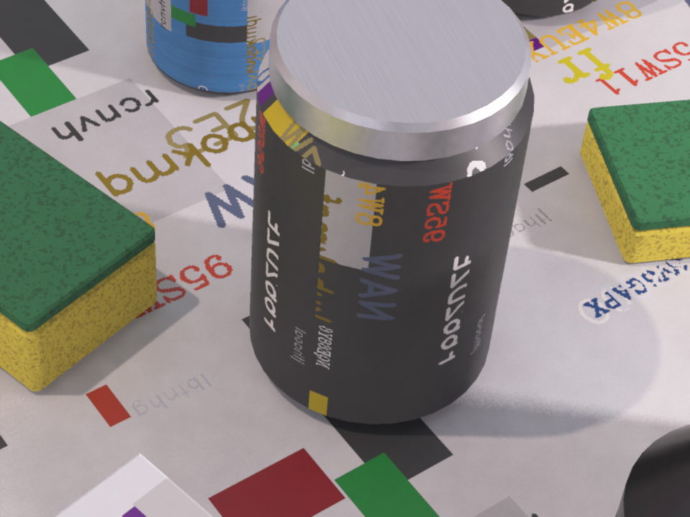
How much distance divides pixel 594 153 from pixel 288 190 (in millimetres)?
188

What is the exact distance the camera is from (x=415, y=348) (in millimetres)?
556

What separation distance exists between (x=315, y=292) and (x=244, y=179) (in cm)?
13.5

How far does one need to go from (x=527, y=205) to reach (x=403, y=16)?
16.4 centimetres

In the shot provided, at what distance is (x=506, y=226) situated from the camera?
0.544 m

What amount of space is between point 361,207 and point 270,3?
0.184 m

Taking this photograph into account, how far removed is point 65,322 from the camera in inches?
22.75

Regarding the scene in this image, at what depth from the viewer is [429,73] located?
1.653ft

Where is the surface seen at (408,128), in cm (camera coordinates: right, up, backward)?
(1.8, 3.7, -48.9)

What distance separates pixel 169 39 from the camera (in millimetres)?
684

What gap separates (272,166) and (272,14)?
0.164 meters

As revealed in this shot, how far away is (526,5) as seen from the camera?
735 mm

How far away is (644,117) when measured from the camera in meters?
0.669

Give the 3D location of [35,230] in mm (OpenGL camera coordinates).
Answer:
(-106, 9, -589)

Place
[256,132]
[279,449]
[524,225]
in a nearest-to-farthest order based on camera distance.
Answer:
[256,132], [279,449], [524,225]

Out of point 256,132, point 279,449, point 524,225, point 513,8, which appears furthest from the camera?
point 513,8

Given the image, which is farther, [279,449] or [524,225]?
[524,225]

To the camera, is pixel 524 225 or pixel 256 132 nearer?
pixel 256 132

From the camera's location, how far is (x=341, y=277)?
53.2 centimetres

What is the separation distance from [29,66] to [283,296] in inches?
8.13

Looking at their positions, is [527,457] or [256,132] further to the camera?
[527,457]

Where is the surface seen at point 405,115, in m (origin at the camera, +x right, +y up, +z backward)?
(0.017, 0.041, -0.491)

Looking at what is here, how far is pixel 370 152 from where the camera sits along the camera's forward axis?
49.6cm
